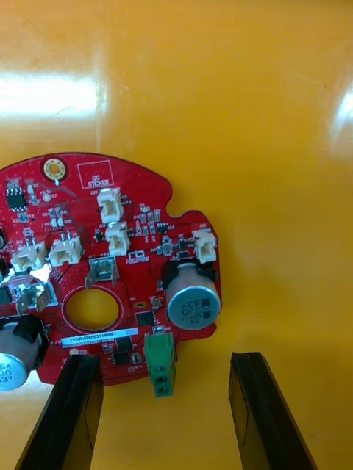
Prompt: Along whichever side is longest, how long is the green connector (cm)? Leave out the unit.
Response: 2.2

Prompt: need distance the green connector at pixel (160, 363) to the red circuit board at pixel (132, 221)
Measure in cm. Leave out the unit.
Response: 5.0

